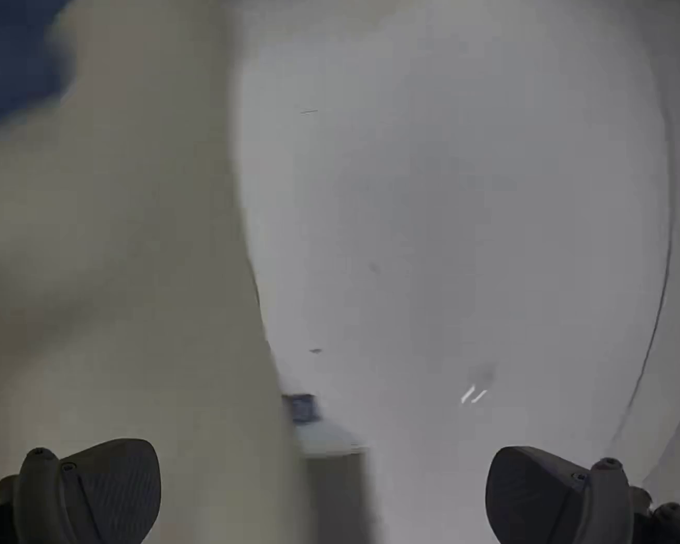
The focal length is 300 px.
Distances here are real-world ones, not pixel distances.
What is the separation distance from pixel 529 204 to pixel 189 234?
1304mm

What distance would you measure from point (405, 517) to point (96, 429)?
2197 millimetres

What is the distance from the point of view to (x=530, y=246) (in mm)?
1173

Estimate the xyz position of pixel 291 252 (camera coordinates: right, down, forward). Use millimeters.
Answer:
(-185, -79, 1130)

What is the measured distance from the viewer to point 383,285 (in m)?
1.187

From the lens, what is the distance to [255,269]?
1141 millimetres

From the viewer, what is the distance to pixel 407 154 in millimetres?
1065

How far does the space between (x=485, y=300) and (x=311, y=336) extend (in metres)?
0.797

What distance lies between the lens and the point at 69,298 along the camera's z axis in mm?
242

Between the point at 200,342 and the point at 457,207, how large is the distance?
1037 mm

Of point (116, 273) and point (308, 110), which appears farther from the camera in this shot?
point (308, 110)

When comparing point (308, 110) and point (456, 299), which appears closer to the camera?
point (308, 110)

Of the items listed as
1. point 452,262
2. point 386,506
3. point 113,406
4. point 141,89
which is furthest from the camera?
point 386,506

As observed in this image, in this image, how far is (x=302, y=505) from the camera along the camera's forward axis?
890 millimetres

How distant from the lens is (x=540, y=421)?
4.824 ft

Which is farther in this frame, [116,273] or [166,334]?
[166,334]

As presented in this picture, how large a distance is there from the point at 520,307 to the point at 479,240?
0.415 meters

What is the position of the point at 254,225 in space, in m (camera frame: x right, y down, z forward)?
(-0.327, -0.183, 1.093)

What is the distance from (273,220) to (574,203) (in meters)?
1.394

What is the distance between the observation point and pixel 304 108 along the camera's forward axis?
100.4 centimetres

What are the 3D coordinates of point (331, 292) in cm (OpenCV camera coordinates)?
(-3.2, 8.2, 118.1)

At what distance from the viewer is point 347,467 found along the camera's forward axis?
1.197 m

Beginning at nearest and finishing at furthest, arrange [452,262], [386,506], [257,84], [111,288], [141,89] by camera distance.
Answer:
[111,288], [141,89], [257,84], [452,262], [386,506]
